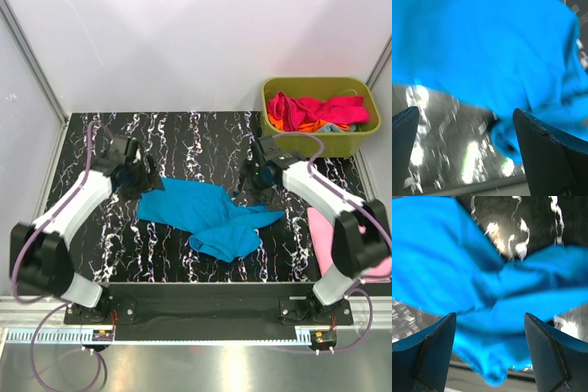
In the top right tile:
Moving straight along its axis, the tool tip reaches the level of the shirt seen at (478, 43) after 5.2 in.
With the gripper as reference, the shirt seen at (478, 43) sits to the right.
